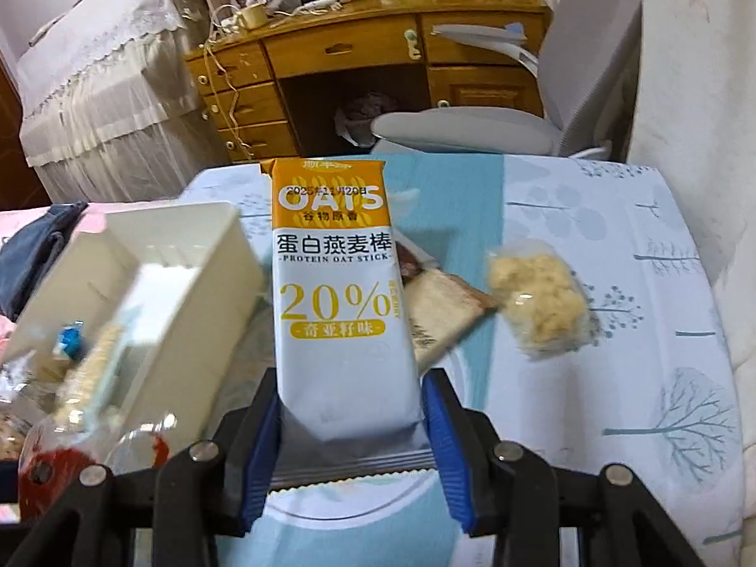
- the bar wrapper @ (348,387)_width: 1.6 inches
